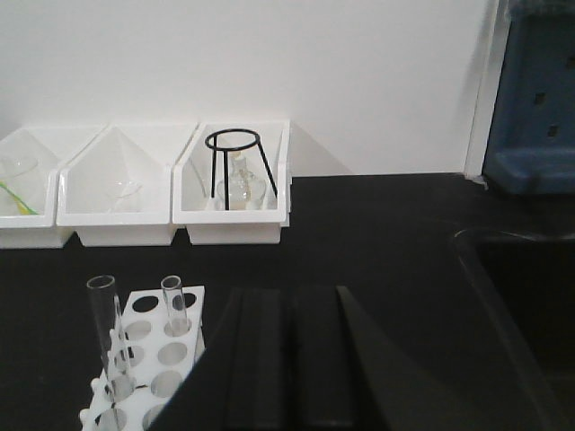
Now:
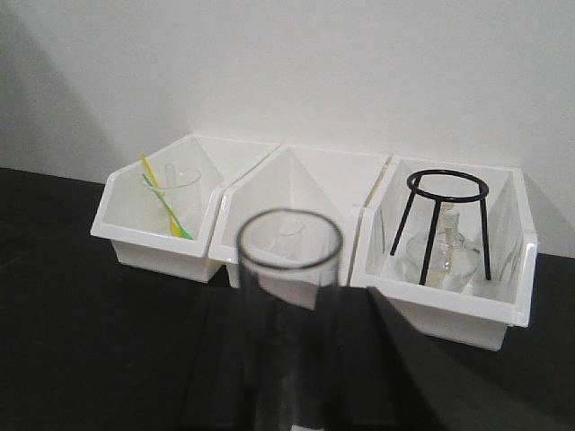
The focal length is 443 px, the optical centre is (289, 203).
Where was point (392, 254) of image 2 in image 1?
[212, 197]
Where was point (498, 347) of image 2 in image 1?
[278, 240]
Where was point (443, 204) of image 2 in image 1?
[230, 153]
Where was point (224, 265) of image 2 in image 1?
[74, 230]
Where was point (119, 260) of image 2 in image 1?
out of view
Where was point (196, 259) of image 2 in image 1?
[46, 229]
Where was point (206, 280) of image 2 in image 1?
[61, 245]
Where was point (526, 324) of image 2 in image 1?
[288, 220]
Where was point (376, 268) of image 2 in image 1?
[196, 208]
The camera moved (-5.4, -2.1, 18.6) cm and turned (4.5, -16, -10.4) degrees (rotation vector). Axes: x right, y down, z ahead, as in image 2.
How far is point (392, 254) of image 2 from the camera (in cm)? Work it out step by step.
Same point in image 1: (212, 197)
Lens distortion: small
With the camera's turn undone = (212, 197) rotated by (-4.5, 16, 10.4) degrees = (335, 229)
Shift in x = 335 - 392 = -57 px
Pixels from centre = 335 - 289 = 46 px
Depth = (focal length × move right - pixels from centre × move ahead) / shift = (443 × (-5.4) - 46 × 18.6) / (-57) = (-2392.2 - 855.6) / (-57) = -3247.8 / (-57) = 57.0 cm
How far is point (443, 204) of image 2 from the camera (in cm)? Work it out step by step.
Same point in image 1: (230, 153)
Lens distortion: small
With the camera's turn undone = (230, 153) rotated by (-4.5, 16, 10.4) degrees = (361, 189)
Shift in x = 361 - 443 = -82 px
Pixels from centre = 361 - 289 = 72 px
Depth = (focal length × move right - pixels from centre × move ahead) / shift = (443 × (-5.4) - 72 × 18.6) / (-82) = (-2392.2 - 1339.2) / (-82) = -3731.4 / (-82) = 45.5 cm
